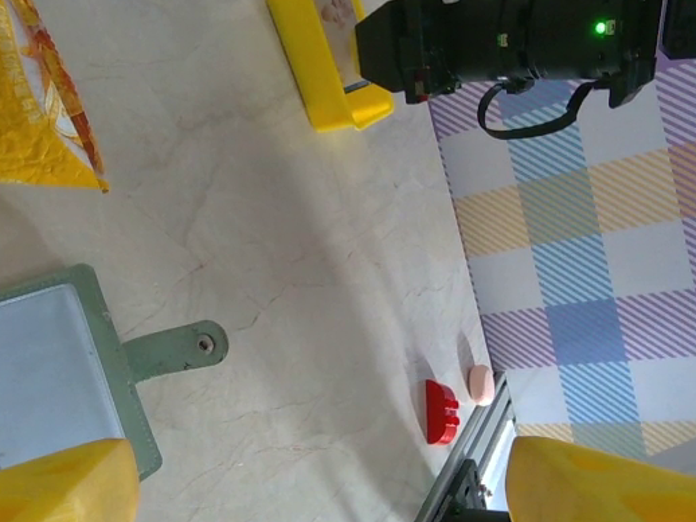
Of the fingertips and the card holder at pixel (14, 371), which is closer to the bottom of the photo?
the fingertips
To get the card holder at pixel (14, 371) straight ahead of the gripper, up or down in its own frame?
down
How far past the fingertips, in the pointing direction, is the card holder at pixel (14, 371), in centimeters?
9.5 cm
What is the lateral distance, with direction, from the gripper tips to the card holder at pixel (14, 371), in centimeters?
11.6 cm left
